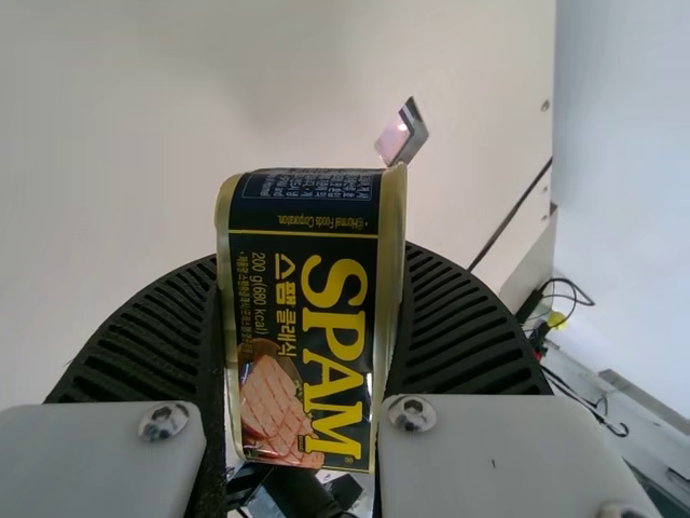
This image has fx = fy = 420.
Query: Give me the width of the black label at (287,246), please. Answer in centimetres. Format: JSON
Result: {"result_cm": 3.6}
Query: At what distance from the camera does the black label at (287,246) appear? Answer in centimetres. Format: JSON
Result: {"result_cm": 10.4}
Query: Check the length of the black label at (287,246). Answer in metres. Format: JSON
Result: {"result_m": 0.084}
